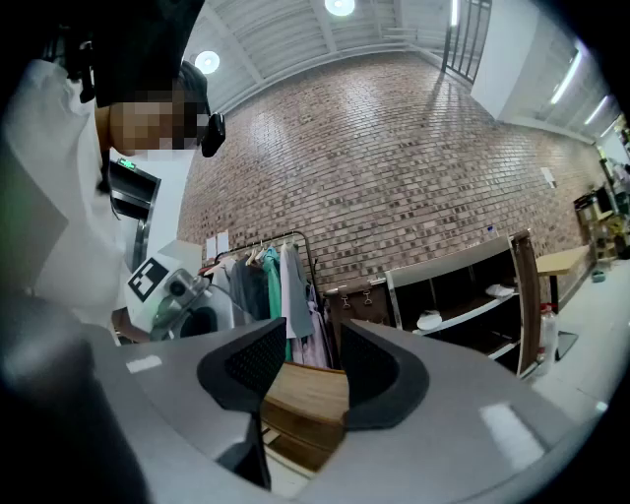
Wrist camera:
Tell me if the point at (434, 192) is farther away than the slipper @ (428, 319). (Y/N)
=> Y
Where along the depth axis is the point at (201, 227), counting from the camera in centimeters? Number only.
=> 167.1
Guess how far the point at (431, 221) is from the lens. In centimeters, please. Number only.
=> 101.4
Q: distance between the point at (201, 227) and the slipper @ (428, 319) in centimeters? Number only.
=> 239.9
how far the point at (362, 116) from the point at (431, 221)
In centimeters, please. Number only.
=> 134.8
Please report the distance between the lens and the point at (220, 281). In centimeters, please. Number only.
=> 97.9
